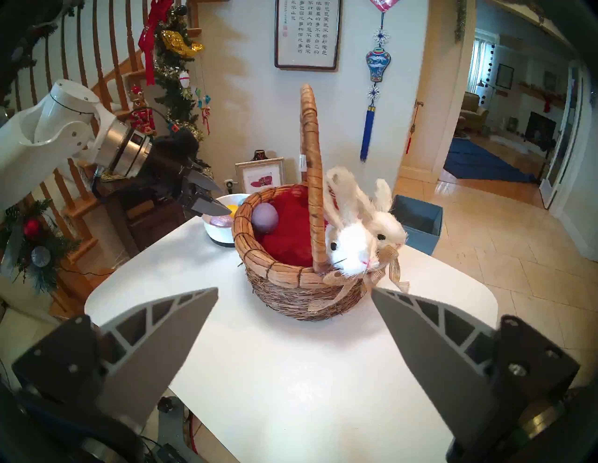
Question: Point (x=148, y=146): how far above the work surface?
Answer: It's 21.6 cm up.

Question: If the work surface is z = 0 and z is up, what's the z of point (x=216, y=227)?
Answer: Its height is 4.9 cm.

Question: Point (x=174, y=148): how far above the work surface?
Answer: Its height is 20.3 cm.

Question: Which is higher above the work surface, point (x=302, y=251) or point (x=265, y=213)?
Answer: Point (x=265, y=213) is higher.

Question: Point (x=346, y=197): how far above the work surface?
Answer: It's 19.9 cm up.

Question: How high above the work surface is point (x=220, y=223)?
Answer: It's 5.1 cm up.

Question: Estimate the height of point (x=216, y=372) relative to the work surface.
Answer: Its height is 0.0 cm.

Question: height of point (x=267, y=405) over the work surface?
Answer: It's 0.0 cm up.

